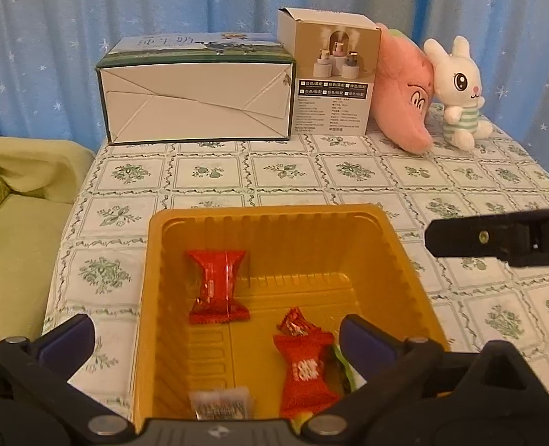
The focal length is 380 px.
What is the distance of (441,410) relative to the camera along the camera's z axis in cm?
6.3

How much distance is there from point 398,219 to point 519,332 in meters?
0.198

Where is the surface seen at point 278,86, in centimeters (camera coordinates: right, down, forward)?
(0.9, -19.0, 50.0)

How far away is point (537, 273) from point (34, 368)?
50.9 centimetres

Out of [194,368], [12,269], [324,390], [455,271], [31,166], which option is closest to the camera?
[324,390]

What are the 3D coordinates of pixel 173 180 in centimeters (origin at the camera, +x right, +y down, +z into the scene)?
(-12.6, -5.4, 45.6)

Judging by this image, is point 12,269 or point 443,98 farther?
point 12,269

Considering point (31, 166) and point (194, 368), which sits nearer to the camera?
point (194, 368)

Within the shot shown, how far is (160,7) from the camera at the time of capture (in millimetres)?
718

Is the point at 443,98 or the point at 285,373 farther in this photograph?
the point at 443,98

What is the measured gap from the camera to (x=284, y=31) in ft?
1.707

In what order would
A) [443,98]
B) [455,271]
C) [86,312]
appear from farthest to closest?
[443,98]
[455,271]
[86,312]

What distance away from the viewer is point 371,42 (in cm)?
49.8

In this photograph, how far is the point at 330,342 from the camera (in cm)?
27.1

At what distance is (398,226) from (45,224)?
0.845m

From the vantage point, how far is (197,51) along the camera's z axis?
1.596ft

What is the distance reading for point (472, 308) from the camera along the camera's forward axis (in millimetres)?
346

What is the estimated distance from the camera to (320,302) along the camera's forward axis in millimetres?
341

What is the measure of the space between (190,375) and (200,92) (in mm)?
373

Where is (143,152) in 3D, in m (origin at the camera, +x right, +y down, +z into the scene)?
(-0.183, -0.101, 0.500)

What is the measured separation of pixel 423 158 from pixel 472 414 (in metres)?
0.554

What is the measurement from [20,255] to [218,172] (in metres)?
0.622

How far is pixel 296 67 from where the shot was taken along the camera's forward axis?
0.509m
